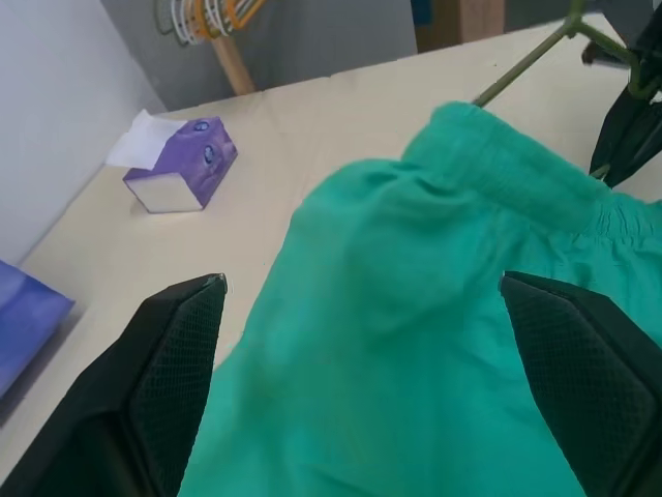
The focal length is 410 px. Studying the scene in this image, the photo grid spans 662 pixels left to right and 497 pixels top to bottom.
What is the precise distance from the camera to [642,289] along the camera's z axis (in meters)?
0.202

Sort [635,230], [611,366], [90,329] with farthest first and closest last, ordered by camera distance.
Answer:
[90,329], [635,230], [611,366]

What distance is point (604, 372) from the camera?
66mm

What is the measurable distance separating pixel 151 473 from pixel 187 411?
0.014m

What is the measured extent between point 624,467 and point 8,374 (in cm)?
44.8

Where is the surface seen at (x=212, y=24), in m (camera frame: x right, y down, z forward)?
(-0.165, -0.311, 0.554)

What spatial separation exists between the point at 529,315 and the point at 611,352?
0.026m

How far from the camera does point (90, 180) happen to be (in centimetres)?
64.7

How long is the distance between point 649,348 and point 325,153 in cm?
45.6

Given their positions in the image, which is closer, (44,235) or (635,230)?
(635,230)

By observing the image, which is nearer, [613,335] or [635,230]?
[613,335]

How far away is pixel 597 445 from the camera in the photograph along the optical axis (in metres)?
0.069

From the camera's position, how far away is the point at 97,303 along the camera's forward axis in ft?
1.421

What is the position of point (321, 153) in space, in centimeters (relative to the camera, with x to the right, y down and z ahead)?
(-1.4, -11.8, 49.9)

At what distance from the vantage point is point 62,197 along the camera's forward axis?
59.8cm

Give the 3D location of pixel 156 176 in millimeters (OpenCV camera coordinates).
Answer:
(-208, -87, 479)

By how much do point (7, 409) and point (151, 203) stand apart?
10.37 inches

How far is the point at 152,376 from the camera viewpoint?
6.4 cm

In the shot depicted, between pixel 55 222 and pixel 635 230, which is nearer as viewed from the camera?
pixel 635 230

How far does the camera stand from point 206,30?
57.1cm

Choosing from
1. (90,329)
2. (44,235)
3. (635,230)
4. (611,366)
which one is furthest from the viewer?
(44,235)

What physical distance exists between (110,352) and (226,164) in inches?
19.49

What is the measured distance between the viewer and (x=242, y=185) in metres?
0.505
